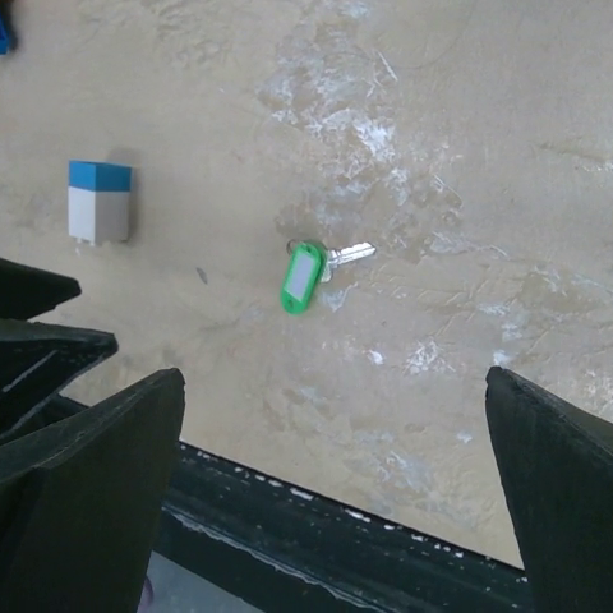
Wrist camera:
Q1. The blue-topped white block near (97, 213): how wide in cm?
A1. approximately 4.5 centimetres

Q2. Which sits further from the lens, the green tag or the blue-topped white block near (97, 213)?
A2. the blue-topped white block

